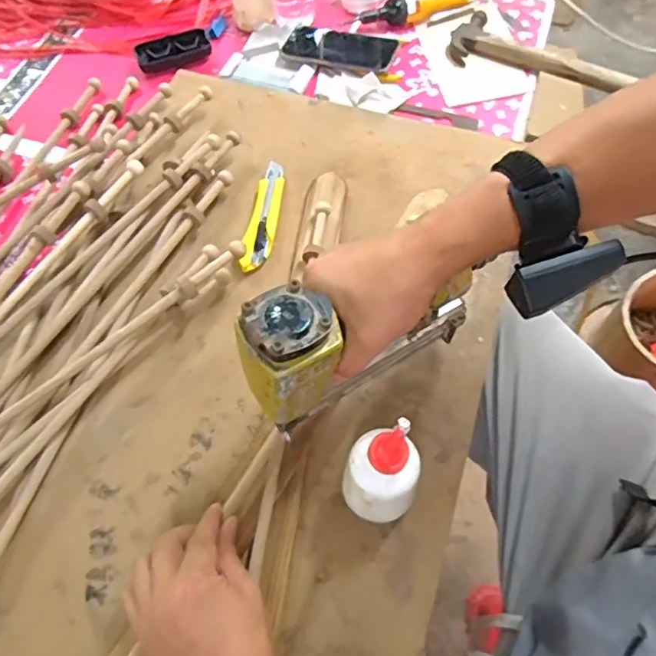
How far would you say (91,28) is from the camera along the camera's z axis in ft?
2.699

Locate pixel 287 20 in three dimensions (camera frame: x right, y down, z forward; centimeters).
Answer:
(-6.0, -45.7, 82.5)

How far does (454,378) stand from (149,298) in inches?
13.15

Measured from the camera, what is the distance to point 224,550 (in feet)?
1.418

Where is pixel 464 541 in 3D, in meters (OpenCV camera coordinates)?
(0.254, 0.400, 1.051)

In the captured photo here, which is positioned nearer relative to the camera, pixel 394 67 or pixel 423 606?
pixel 423 606

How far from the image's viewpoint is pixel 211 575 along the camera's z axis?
39.1 cm

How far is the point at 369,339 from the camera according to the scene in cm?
38.3

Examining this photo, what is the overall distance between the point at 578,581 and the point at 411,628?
0.475ft

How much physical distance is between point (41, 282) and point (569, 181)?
0.532 meters

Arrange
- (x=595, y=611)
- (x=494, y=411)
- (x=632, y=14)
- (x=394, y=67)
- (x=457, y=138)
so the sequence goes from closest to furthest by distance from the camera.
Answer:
(x=595, y=611) → (x=494, y=411) → (x=457, y=138) → (x=394, y=67) → (x=632, y=14)

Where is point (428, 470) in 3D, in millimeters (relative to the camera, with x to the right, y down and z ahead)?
(92, 132, 518)

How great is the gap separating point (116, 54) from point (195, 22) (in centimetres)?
12.7

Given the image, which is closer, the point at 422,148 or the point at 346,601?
the point at 346,601

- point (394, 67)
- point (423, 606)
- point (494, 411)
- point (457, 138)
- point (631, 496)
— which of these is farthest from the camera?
point (394, 67)

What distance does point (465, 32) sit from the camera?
787 millimetres

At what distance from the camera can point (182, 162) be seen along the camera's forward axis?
64.1cm

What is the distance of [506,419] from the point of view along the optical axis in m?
0.592

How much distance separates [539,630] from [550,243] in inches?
13.07

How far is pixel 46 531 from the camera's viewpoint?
0.487 meters

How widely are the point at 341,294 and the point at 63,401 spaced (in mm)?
324

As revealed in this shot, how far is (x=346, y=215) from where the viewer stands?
65.6 cm
